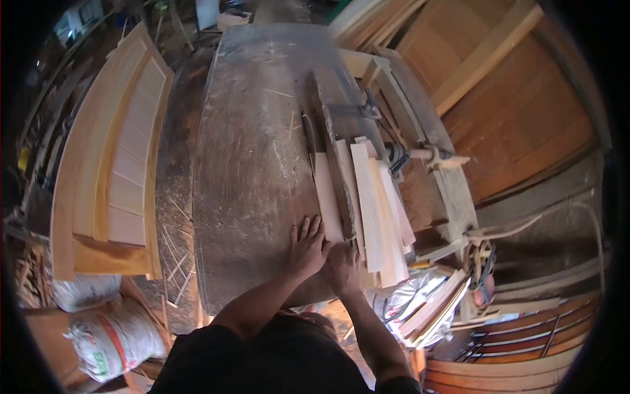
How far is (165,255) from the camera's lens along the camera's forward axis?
1.179 meters

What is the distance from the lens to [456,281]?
2.435 ft

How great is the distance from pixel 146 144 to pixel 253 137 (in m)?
1.388

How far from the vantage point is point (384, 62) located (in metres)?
1.067

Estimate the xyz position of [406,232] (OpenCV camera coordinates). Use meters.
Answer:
(0.315, 0.105, 0.601)

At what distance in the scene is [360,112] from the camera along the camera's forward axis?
761 mm

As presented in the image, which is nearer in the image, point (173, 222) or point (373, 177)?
point (373, 177)

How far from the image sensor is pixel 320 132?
2.296 feet

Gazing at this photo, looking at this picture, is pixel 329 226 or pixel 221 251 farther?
pixel 329 226

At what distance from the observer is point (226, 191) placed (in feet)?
1.857

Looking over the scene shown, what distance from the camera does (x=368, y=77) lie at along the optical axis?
1.211 meters

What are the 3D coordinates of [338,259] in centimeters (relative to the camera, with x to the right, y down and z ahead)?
(7.8, 16.1, 53.3)

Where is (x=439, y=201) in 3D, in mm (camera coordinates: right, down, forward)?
(609, 6, 813)

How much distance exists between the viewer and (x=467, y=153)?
1540mm

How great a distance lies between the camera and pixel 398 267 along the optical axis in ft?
1.768

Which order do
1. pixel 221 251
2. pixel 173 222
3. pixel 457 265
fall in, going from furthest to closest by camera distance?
1. pixel 173 222
2. pixel 457 265
3. pixel 221 251

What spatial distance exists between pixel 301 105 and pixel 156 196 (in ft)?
4.476

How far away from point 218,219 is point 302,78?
0.688m

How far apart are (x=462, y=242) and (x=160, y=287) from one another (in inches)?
76.22

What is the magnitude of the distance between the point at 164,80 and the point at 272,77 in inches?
73.69

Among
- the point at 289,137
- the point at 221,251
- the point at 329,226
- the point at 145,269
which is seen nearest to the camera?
the point at 221,251

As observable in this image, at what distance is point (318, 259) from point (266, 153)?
1.194 feet

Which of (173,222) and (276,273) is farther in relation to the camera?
(173,222)
